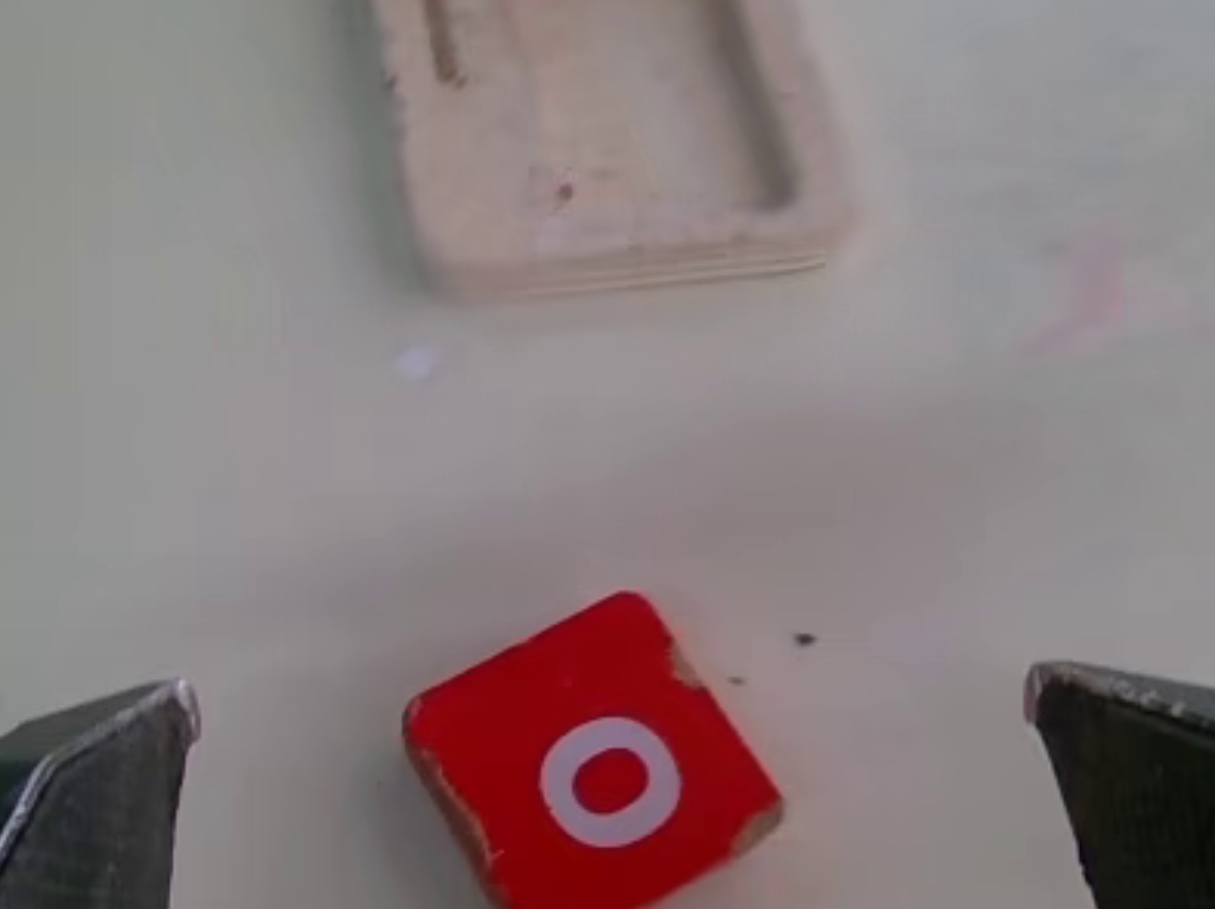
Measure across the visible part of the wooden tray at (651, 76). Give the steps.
Real span ≈ 6.2 cm
Edges: (393, 100), (815, 62)
Span in pixels = sqrt((815 - 393)^2 + (100 - 62)^2) = 424 px
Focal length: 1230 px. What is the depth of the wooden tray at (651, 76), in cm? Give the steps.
Distance = focal length * real span / span in pixels = 1230 * 6.2 / 424 = 18.0 cm
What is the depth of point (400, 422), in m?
0.155
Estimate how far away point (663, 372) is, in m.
0.159
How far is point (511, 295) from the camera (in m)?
0.162
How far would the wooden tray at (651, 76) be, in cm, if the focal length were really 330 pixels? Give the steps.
Distance = focal length * real span / span in pixels = 330 * 6.2 / 424 = 4.8 cm
